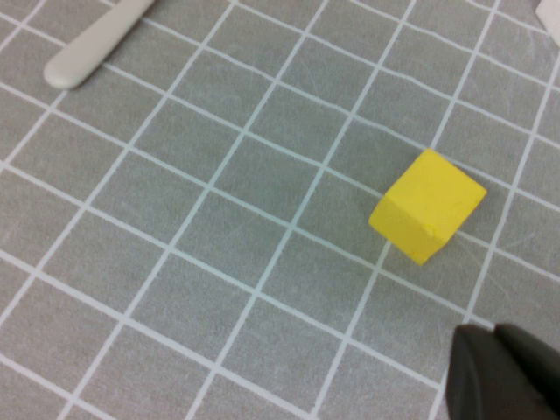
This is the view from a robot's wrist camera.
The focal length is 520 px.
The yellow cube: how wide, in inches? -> 2 in
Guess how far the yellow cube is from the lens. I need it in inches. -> 10 in
